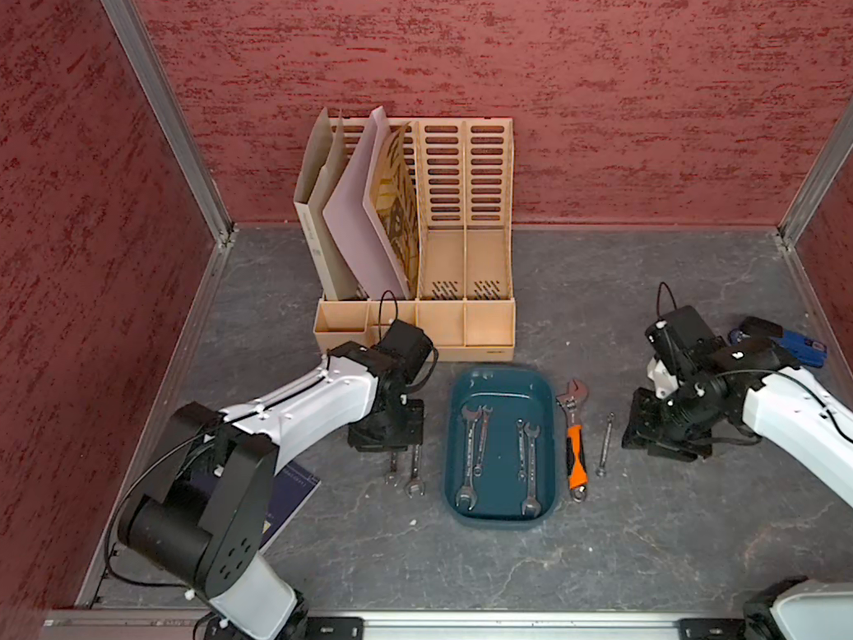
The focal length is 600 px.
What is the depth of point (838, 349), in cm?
111.1
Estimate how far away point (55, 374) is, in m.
0.782
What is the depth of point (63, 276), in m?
0.799
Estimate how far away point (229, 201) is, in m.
1.221
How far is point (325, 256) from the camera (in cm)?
91.6
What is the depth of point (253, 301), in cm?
112.1
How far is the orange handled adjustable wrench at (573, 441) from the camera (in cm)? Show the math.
Edges: (571, 380), (575, 502)
Real size ≈ 19.3 cm
Apparent size = √((575 − 571)² + (502 − 380)²) = 122 px
Depth = focal length × real size / apparent size = 600 × 19.3 / 122 = 94.9 cm
